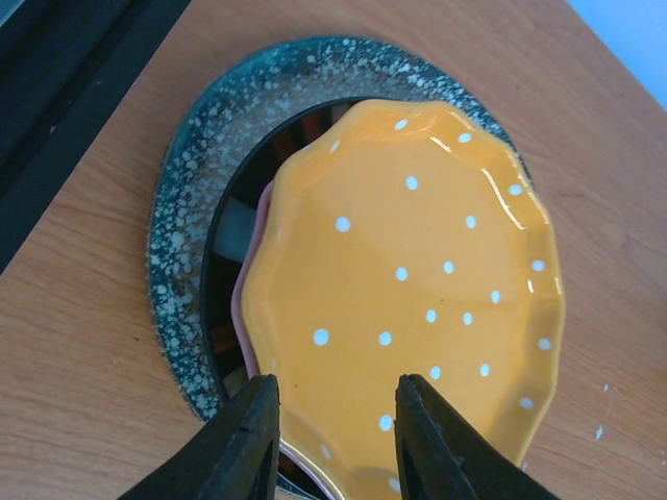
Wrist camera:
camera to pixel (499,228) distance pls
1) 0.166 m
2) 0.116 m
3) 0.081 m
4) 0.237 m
4) 0.237 m

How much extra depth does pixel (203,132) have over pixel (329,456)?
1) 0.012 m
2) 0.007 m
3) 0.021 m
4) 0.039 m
4) 0.039 m

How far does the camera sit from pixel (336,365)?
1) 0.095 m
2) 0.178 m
2) 0.178 m

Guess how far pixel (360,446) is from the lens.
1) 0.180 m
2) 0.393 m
1) 0.180 m

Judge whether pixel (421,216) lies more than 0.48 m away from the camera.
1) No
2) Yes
1) No

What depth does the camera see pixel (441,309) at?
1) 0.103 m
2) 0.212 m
2) 0.212 m

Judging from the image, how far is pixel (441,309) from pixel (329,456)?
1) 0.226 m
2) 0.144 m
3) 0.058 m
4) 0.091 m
4) 0.091 m

